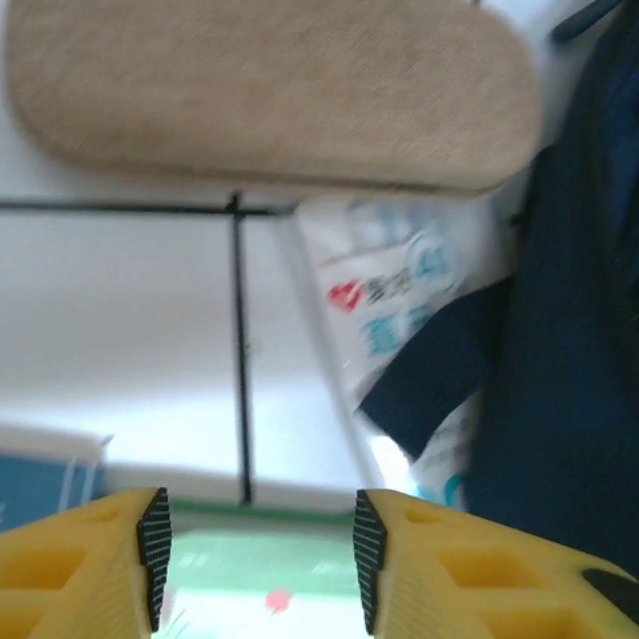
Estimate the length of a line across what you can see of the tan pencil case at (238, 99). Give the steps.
Physical span ≈ 15.6 cm
Edges: (8, 99), (541, 99)
Span in the image = 541 - 8 = 533 px
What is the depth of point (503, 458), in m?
0.161
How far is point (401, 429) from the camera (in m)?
0.166
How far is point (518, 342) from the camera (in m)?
0.162
